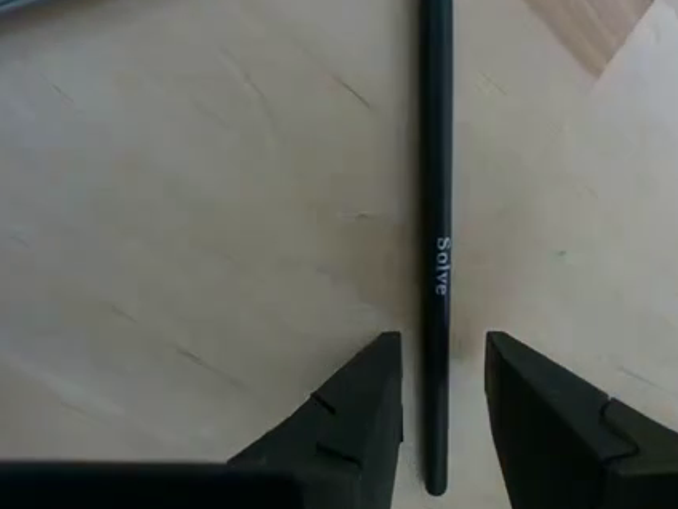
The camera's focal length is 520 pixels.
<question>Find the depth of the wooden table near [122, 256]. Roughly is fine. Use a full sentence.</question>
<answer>The wooden table near [122, 256] lies at roughly 9 centimeters from the camera.</answer>
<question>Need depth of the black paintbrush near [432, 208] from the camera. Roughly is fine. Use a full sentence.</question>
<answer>The black paintbrush near [432, 208] sits 10 centimeters from the camera.</answer>
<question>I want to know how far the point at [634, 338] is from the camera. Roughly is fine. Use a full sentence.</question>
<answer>The point at [634, 338] sits 12 centimeters from the camera.</answer>
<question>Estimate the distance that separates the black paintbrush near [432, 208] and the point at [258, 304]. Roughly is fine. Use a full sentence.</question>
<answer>The real-world distance between the black paintbrush near [432, 208] and the point at [258, 304] is approximately 4 centimeters.</answer>
